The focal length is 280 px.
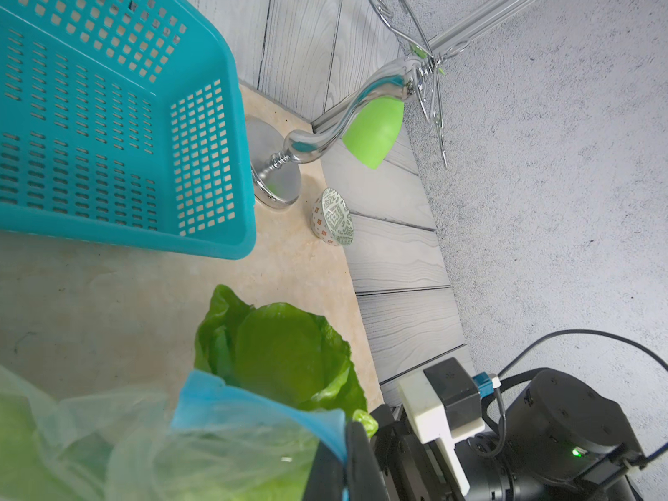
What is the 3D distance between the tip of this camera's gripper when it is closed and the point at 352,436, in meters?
0.016

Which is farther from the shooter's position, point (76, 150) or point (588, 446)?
point (76, 150)

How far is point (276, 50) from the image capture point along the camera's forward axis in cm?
48.2

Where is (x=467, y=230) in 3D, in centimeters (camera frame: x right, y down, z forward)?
(29.1, -3.9, 61.3)

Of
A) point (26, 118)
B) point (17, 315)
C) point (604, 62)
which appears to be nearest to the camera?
point (17, 315)

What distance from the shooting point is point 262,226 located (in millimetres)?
446

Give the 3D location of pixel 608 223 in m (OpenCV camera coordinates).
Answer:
(0.483, -0.044, 0.496)

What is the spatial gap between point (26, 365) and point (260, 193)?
0.312 metres

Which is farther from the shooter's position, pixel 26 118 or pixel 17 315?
pixel 26 118

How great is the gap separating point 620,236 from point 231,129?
2.103 feet

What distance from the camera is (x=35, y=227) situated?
0.520 ft

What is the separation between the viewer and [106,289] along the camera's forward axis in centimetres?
25.6

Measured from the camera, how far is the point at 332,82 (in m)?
0.590

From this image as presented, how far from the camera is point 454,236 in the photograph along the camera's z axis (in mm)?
627

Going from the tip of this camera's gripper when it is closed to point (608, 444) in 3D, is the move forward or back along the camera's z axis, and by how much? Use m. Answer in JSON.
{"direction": "forward", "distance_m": 0.082}

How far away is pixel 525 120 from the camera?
0.551 metres

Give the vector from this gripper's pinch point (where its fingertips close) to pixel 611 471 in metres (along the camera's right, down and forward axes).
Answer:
(0.192, 0.088, 0.094)

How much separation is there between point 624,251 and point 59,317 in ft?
2.539

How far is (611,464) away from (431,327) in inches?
18.54

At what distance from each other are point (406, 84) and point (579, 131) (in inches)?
14.80

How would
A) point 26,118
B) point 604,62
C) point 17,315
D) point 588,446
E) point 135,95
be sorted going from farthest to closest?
point 604,62 > point 135,95 > point 26,118 > point 17,315 > point 588,446

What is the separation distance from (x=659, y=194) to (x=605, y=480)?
1.628 feet

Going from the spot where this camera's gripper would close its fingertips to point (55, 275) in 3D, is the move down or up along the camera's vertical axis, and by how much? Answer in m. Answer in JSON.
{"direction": "up", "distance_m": 0.035}

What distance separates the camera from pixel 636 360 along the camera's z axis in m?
0.487

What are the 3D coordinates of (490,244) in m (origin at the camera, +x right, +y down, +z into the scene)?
(0.330, -0.011, 0.594)

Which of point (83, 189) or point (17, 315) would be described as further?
point (83, 189)

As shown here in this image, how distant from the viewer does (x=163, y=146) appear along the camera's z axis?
330 mm
